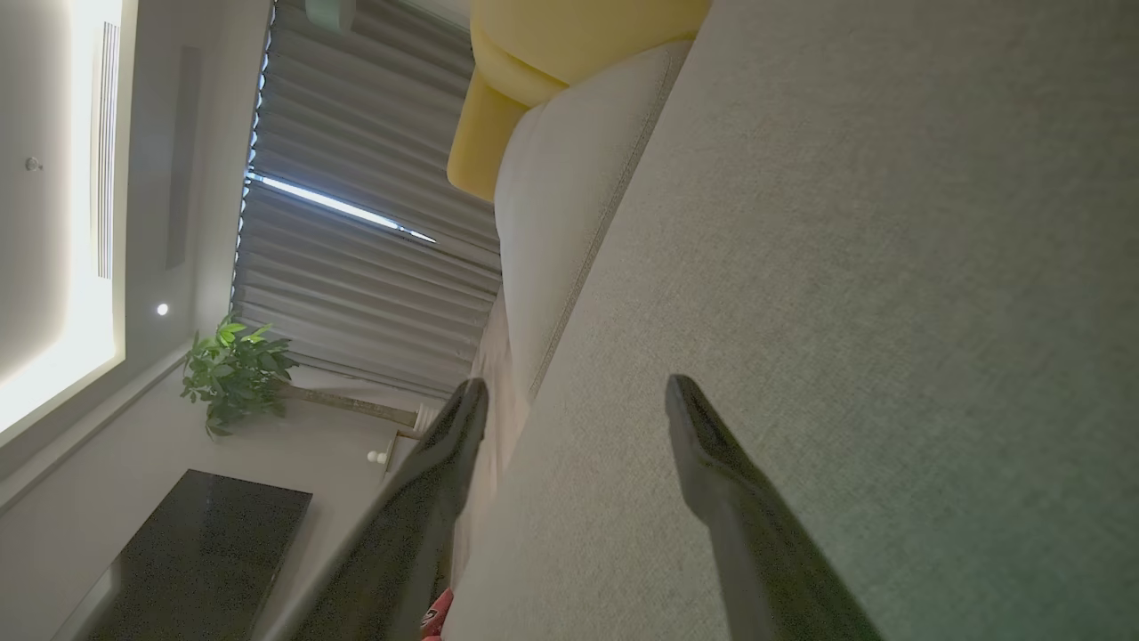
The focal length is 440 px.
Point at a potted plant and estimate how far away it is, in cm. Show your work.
Position in the image: (235, 368)
Endpoints: (183, 391), (286, 353)
Span in the image = sqrt((286 - 183)^2 + (391 - 353)^2) = 110 px
Physical span: about 71.8 cm
Distance = focal length * physical span / span in the image = 440 * 71.8 / 110 = 287.2 cm
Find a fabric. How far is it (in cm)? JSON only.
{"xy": [563, 230], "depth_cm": 64.7}
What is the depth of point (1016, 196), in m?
0.108
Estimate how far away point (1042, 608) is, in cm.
8.8
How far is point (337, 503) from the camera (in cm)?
287.5
